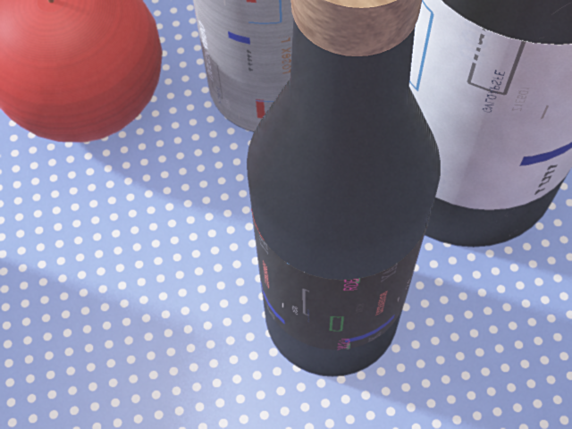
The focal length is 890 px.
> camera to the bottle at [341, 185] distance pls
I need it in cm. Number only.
24.4
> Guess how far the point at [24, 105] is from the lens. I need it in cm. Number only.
38.9
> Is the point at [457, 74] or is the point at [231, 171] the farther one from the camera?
point at [231, 171]
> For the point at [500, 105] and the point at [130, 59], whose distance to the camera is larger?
point at [130, 59]
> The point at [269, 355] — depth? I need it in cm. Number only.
39.2
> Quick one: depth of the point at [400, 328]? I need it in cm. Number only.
39.6
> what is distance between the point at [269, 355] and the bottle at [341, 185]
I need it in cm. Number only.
16.5
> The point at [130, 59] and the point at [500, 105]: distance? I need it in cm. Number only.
16.8
